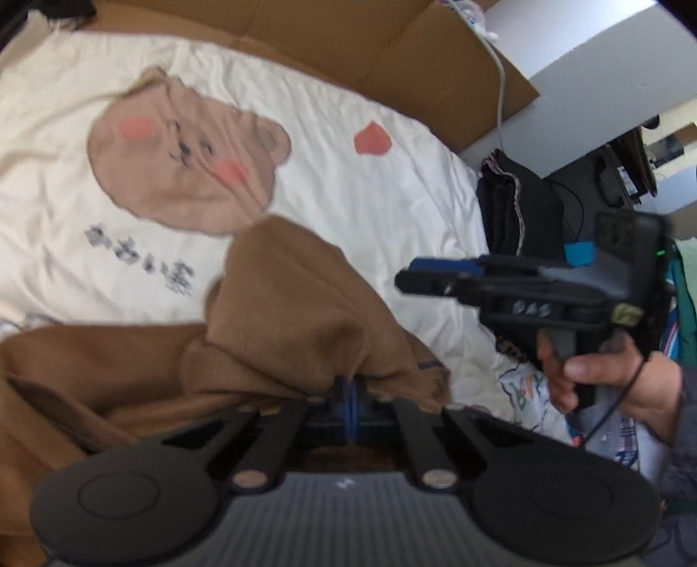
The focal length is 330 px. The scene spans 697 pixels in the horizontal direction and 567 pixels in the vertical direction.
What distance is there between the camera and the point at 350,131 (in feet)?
1.270

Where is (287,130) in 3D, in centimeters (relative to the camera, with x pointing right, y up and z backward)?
(-6.6, 20.2, -32.5)

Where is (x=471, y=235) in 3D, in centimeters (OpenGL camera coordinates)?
(19.3, 11.0, -45.9)

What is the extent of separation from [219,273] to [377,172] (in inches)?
9.82

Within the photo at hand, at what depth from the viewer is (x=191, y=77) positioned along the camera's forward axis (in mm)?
269

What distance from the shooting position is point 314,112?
362 mm

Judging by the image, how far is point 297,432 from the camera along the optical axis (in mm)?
83

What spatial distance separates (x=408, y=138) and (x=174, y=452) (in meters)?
0.497

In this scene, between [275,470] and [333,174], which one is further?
[333,174]

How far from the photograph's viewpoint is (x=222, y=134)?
27.5 cm

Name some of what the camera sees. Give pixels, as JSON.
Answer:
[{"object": "brown garment", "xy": [300, 314]}]

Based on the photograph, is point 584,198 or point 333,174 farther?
point 584,198

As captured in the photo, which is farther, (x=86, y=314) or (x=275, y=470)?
(x=86, y=314)

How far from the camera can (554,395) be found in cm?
21.1

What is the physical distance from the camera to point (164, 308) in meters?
0.210

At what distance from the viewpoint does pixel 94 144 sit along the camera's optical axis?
194mm

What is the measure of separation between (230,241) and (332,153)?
18.2 cm

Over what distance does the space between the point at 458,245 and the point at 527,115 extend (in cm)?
30.6
